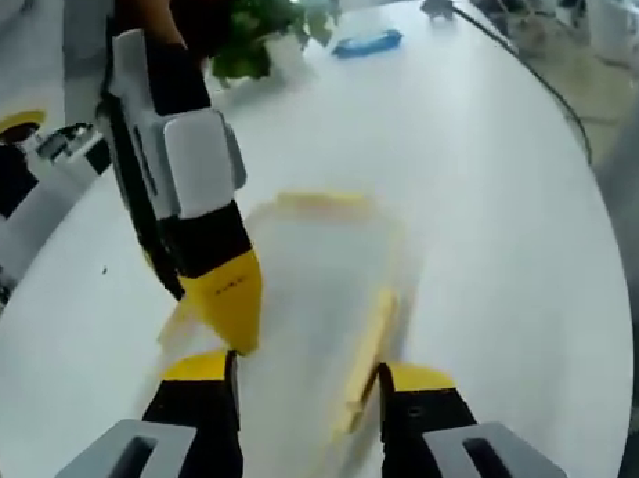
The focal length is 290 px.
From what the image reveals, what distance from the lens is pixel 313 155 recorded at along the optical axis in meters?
0.348

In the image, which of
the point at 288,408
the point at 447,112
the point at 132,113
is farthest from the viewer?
the point at 447,112

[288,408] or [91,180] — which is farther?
[91,180]

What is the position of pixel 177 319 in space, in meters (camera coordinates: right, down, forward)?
(-0.131, 0.077, 0.242)

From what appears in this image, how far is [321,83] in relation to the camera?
20.90 inches

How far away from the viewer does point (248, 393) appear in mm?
179

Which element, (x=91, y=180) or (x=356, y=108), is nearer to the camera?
(x=356, y=108)

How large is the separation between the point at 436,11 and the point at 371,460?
43.64 inches

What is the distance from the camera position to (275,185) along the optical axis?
1.086ft

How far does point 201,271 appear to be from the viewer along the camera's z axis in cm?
9.3

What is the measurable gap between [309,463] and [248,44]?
0.687m

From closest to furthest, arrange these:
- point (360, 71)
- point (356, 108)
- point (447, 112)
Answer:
point (447, 112) → point (356, 108) → point (360, 71)

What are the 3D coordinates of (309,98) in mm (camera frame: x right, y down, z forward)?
(-17, -254, 488)

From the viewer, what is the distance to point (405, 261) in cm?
20.9

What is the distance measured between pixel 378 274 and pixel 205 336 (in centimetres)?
14.8

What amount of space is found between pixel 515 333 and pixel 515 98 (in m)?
0.322

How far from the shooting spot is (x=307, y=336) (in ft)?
0.645

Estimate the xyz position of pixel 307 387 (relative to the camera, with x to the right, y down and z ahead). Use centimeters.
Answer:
(-0.7, 9.6, 17.1)

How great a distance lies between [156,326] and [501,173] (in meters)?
0.358

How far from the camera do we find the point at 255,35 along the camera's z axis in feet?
1.641

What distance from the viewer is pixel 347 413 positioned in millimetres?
152

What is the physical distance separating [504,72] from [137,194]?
52.3 cm

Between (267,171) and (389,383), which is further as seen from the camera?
(267,171)
